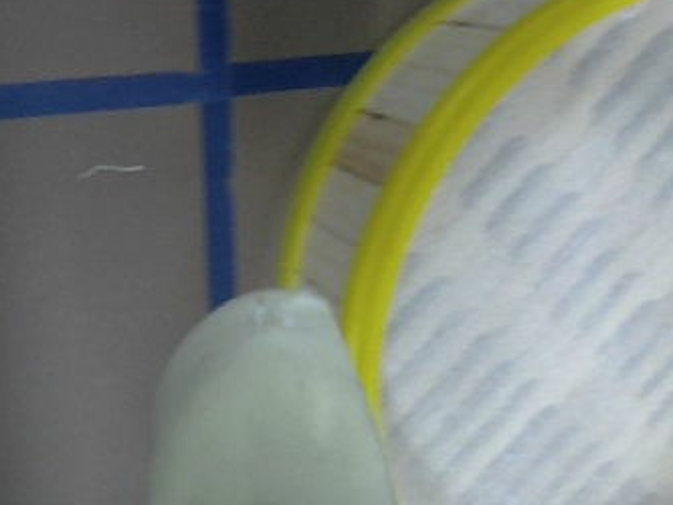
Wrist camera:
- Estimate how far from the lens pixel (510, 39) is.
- Approx. 25.6 cm
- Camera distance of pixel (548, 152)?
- Approx. 30.2 cm
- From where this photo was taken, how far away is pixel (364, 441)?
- Approx. 16.6 cm
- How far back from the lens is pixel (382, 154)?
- Approx. 26.8 cm
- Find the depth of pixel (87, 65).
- Approx. 27.1 cm
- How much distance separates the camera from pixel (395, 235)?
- Approx. 24.9 cm
